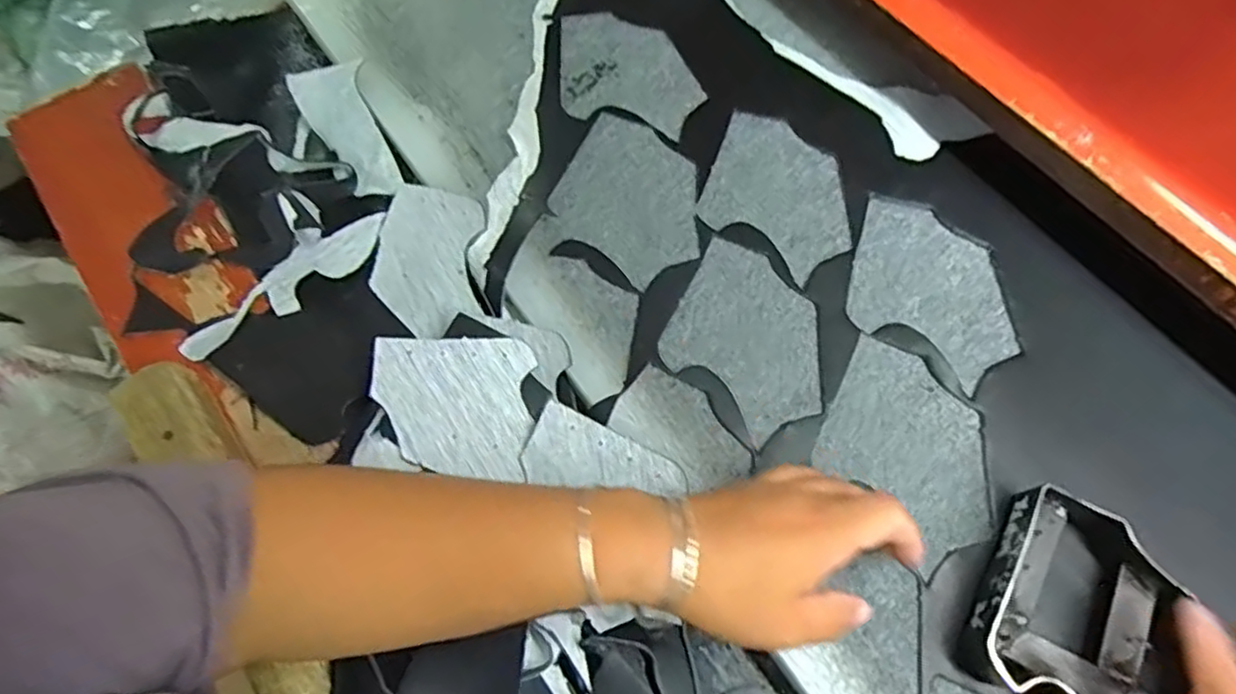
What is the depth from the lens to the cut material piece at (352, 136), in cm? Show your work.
Opposite edges: (322, 68), (367, 195)
Physical span parallel to the image plane ≈ 10.6 cm
Span in pixels = sqrt((367 - 322)^2 + (195 - 68)^2) = 135 px
Focal length ≈ 680 px
Depth = focal length * physical span / span in pixels = 680 * 10.6 / 135 = 53.4 cm
